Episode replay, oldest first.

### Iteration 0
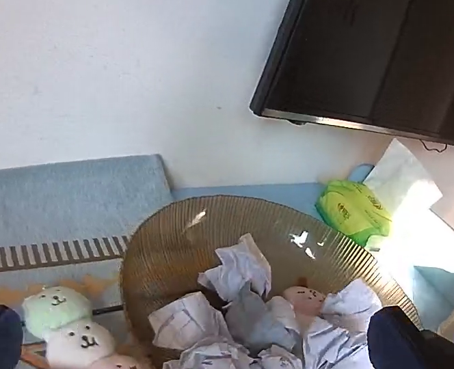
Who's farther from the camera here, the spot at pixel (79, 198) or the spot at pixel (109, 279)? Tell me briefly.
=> I'd go with the spot at pixel (79, 198).
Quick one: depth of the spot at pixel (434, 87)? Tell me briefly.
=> Roughly 547mm.
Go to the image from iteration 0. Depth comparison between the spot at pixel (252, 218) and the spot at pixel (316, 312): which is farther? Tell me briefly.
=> The spot at pixel (252, 218) lies farther out.
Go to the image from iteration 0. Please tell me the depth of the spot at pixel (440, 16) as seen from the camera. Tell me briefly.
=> I'd estimate 458mm.

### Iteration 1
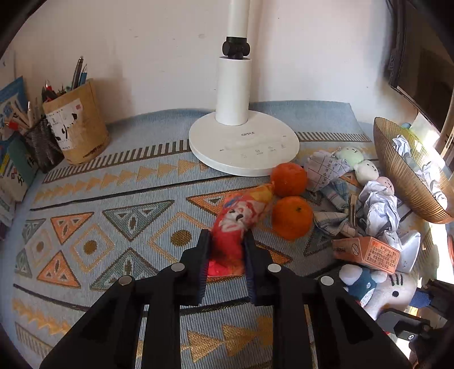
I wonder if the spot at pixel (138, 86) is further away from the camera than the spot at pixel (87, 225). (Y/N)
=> Y
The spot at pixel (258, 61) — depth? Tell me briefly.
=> About 244mm.

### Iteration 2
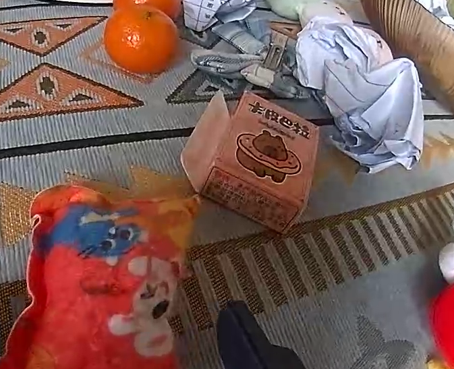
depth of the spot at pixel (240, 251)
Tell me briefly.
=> 157mm.
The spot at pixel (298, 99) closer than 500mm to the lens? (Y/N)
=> Y
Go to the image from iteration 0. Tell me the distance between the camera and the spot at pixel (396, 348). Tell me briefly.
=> That's 91mm.
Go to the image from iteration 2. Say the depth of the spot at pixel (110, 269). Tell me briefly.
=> Roughly 106mm from the viewpoint.
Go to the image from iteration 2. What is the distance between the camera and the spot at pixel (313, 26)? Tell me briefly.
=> It's roughly 232mm from the lens.
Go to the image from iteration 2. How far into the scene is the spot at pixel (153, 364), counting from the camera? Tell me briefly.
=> It's 95mm away.
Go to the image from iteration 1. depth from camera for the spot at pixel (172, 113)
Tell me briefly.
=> About 284mm.
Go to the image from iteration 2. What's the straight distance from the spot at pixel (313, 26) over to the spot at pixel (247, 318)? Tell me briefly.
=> Roughly 186mm.
